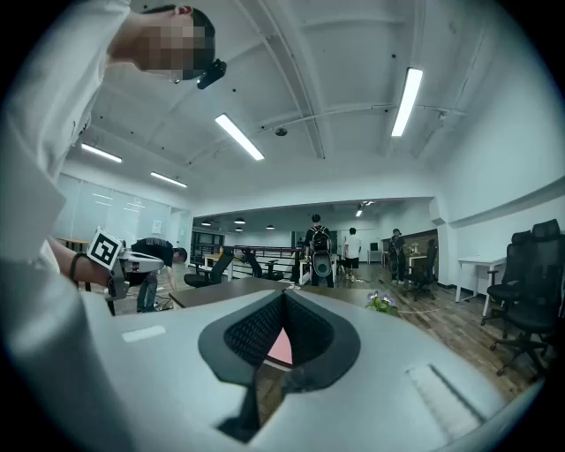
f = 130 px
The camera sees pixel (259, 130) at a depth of 8.3 feet.
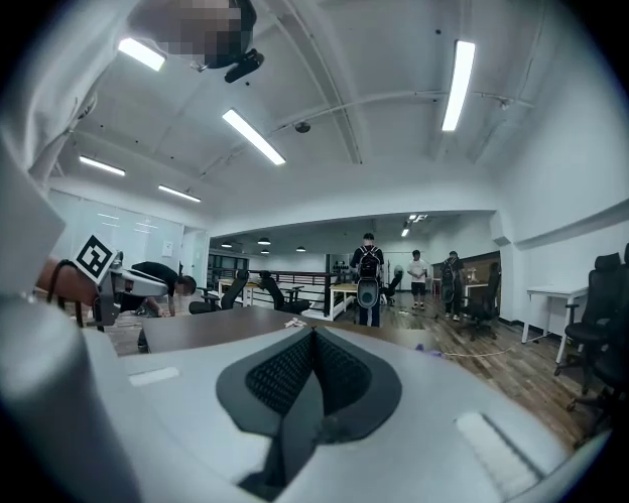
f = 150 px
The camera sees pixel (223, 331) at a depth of 1.9 feet.
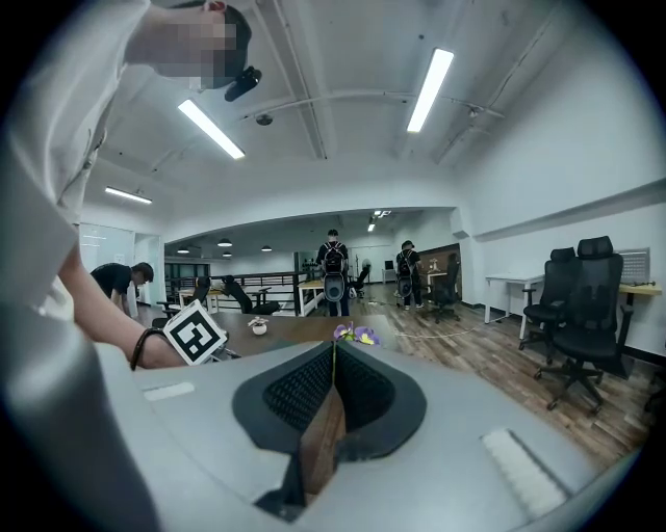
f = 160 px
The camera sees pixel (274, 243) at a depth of 15.6 feet.
